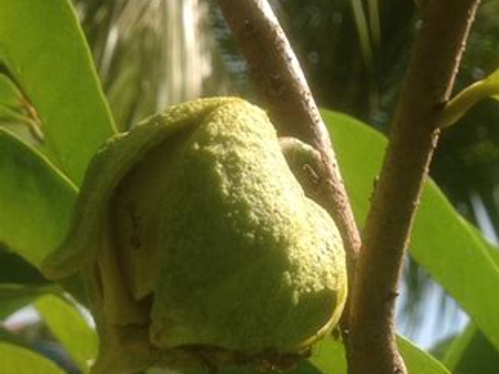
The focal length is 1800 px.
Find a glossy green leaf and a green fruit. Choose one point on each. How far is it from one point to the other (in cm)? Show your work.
Glossy green leaf: at (464, 270), depth ≈ 34.3 cm
Green fruit: at (203, 242), depth ≈ 24.4 cm
Gap across the image ≈ 4.1 cm
Depth gap = 34.3 − 24.4 = 9.9 cm
Straight-line distance = √(gap across the image² + depth gap²) = √(4.1² + 9.9²) = 10.7 cm
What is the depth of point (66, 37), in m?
0.32
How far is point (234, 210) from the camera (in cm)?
24.6
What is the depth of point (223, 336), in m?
0.25
